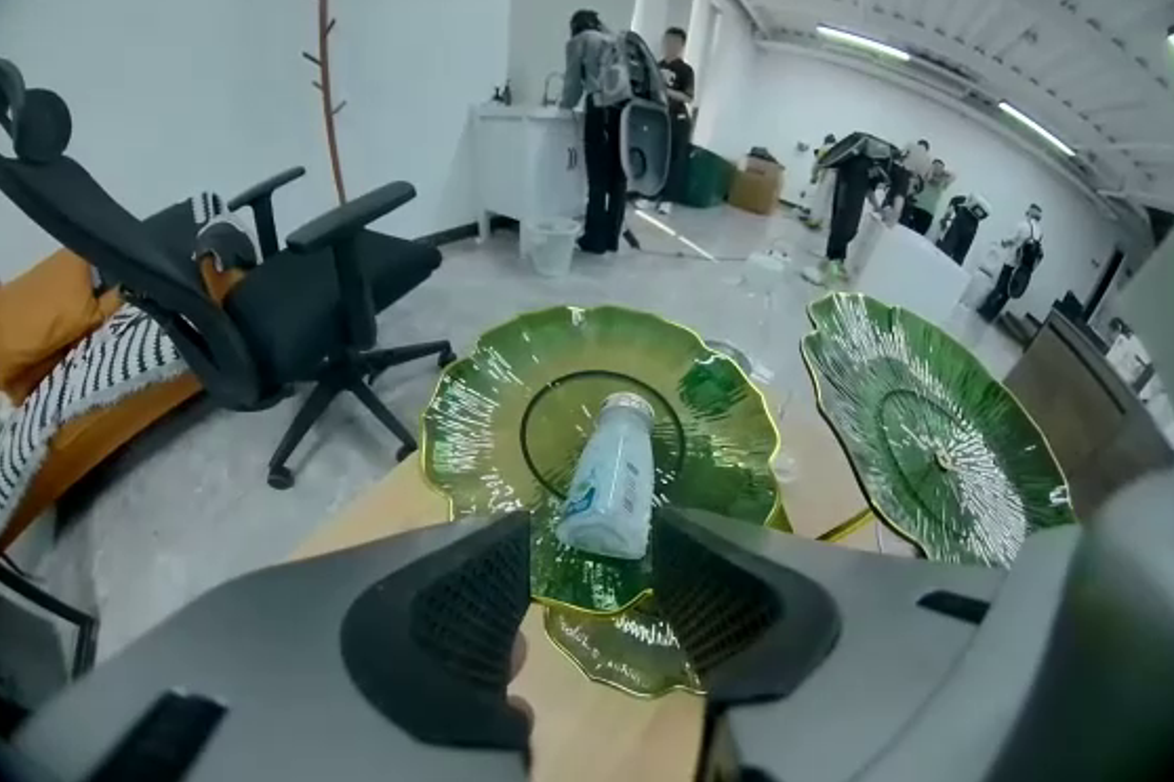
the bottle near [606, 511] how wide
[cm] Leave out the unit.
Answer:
3.3
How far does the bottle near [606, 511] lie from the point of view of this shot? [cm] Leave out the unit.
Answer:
12.1
